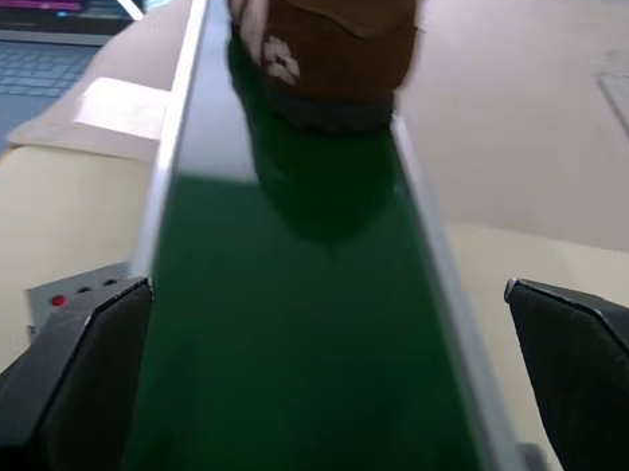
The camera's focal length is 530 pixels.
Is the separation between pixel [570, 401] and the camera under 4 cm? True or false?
False.
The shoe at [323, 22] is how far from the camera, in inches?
In this image, the depth of the shoe at [323, 22] is roughly 8 in.
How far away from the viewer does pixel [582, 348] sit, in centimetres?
The z-distance from the camera to pixel [582, 348] is 8 cm.
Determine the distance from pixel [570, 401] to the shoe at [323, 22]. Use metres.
The actual distance between pixel [570, 401] and the shoe at [323, 22] is close to 0.15 m.
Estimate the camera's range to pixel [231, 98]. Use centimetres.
From where the picture was taken, pixel [231, 98] is about 22 cm away.
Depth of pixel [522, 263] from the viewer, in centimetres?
The camera is separated from pixel [522, 263] by 25 cm.
